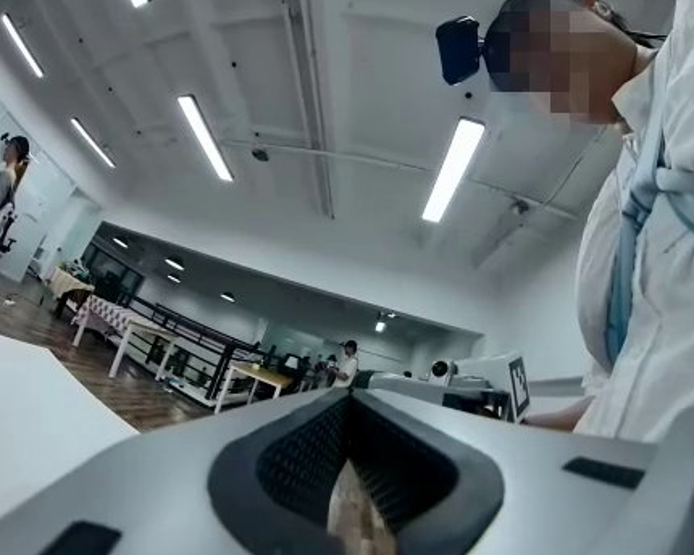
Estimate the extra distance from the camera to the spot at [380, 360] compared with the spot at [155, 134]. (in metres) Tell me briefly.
1.67 meters more distance.
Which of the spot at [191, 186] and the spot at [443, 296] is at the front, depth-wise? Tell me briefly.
The spot at [443, 296], by the look of it.
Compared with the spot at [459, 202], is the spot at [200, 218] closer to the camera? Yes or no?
no
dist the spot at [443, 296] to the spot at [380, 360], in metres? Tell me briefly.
It's about 2.19 meters.
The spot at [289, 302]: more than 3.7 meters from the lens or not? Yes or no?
yes
